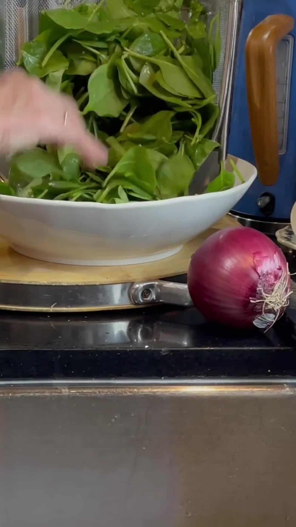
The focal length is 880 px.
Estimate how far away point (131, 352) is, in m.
0.712
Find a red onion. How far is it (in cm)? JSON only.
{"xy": [240, 279], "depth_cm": 70.6}
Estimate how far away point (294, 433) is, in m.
0.733
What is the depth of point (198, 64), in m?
0.835
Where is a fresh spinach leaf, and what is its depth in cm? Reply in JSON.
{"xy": [191, 72], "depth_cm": 81.1}
